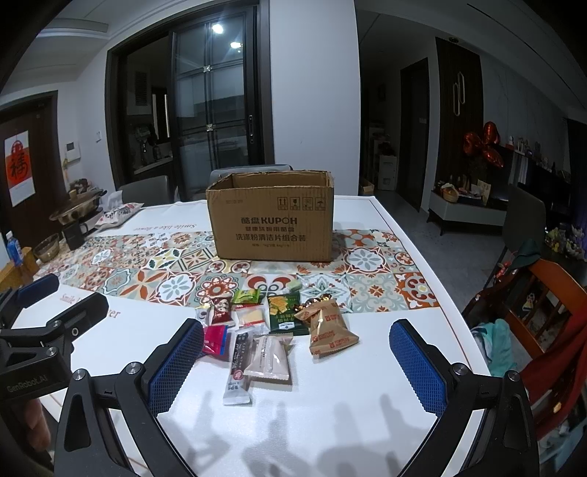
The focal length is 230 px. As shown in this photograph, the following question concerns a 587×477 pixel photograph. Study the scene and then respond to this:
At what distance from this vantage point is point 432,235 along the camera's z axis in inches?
82.58

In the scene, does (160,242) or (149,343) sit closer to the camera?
(149,343)

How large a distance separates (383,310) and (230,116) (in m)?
1.68

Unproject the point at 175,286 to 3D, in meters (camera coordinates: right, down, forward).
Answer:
(-0.236, 0.065, 0.391)

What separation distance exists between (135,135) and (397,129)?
396.1 centimetres

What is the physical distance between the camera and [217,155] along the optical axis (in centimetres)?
158.6

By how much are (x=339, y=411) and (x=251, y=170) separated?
87.9 cm

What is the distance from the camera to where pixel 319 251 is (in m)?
0.43

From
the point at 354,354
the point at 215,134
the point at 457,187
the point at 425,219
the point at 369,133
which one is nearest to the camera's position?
the point at 354,354

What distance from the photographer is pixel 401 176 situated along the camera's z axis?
318.9cm

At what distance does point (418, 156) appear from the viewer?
2542 millimetres

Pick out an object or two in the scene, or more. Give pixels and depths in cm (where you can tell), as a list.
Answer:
- open cardboard box (273,220): 40.3 cm
- green chip bag (286,314): 31.5 cm
- long dark bar (237,367): 23.4 cm
- gold bag (328,330): 26.3 cm
- beige packet (272,358): 23.8 cm
- orange wooden chair (550,312)

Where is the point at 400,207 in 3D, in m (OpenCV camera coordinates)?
(1.412, -0.616, 2.811)

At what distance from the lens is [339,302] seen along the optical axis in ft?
1.15

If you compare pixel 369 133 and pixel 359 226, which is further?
pixel 369 133

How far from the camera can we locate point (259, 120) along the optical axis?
4.642 feet

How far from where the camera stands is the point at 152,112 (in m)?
2.52

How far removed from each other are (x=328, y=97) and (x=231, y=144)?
2.619ft
